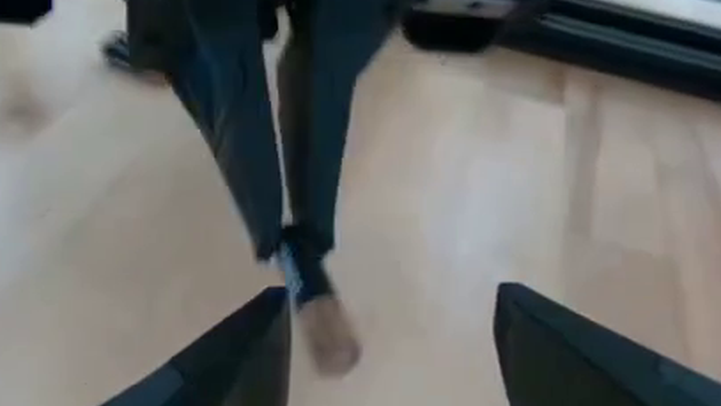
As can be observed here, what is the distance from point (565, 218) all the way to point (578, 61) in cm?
15.7

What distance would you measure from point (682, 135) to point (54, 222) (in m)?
0.323

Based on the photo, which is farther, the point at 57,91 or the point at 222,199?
the point at 57,91

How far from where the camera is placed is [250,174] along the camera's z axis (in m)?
0.135

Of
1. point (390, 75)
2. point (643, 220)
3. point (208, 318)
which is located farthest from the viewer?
point (390, 75)

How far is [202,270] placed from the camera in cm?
20.9

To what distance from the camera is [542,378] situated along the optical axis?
0.086 metres

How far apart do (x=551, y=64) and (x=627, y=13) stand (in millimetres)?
80

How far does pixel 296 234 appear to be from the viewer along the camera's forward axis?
135 millimetres

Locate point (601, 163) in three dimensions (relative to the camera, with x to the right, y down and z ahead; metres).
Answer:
(0.123, -0.020, 0.296)

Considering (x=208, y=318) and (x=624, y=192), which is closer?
(x=208, y=318)

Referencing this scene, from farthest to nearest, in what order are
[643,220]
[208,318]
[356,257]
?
[643,220] → [356,257] → [208,318]

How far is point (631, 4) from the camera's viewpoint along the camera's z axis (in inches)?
17.68

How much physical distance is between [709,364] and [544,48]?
0.227 m

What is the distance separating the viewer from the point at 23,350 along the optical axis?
175 millimetres

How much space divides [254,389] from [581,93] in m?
0.324

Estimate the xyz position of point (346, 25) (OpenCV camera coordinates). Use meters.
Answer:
(-0.004, -0.045, 0.148)

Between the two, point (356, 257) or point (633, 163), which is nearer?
point (356, 257)

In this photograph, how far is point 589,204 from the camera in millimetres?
270

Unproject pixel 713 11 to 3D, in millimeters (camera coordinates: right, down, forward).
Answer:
(277, -150, 462)

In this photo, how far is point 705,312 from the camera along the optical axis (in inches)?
9.07

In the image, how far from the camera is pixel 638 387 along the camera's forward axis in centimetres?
6.6

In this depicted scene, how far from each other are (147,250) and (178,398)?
0.527 ft
